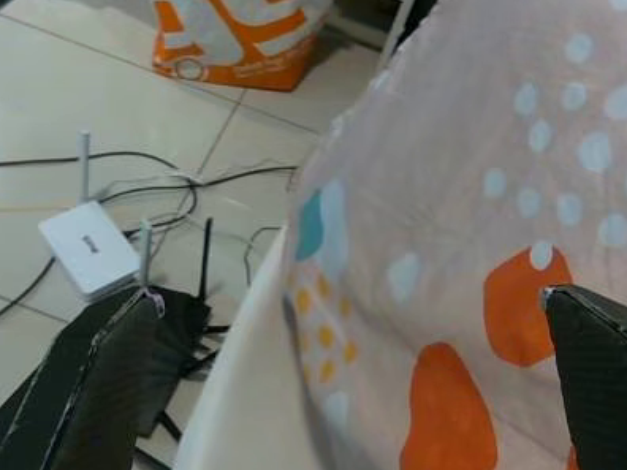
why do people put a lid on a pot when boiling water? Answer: A lid traps heat and steam, so the water boils faster.
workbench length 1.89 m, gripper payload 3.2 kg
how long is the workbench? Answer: The workbench is 1.89 m long.
What's farther from the viewpoint: the surface at x=186, y=75 or the surface at x=75, y=404? Answer in a sentence. Answer: In this photo, of the surface at x=186, y=75 and the surface at x=75, y=404, the more distant one is the surface at x=186, y=75.
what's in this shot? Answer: A patterned cloth with orange, yellow and blue spots fills the right side, with a white device with antennas, black cables and an orange and white bag on a tiled floor to the left.
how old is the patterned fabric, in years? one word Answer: Unknown
Can you estimate how far the surface at x=265, y=155 is from the white router at x=91, y=250? Answer in a sentence. Answer: The direct distance between the white router at x=91, y=250 and the surface at x=265, y=155 works out to 37.4 centimeters.
Find the depth of the white router at x=91, y=250. Answer in a sentence. Answer: Along the camera's viewing axis, the white router at x=91, y=250 is 96.4 centimeters out.
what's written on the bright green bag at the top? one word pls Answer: Orange
